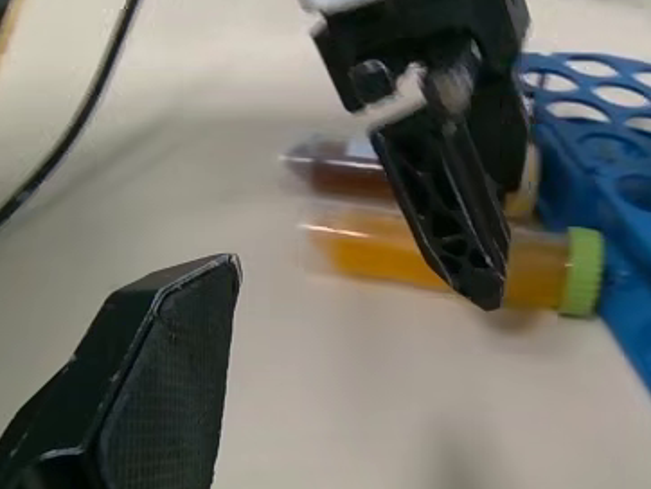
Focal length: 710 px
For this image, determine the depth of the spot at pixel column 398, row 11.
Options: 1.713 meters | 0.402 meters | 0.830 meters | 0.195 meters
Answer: 0.195 meters
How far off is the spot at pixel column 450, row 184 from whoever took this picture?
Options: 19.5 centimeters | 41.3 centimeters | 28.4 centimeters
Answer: 19.5 centimeters
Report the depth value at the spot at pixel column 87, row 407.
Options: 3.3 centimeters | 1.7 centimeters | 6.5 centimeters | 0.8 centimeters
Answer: 6.5 centimeters
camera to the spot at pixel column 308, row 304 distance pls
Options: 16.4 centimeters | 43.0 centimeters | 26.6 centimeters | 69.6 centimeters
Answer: 26.6 centimeters
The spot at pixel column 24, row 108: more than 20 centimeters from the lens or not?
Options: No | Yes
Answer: Yes
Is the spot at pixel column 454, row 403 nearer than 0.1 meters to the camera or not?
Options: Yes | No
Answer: No
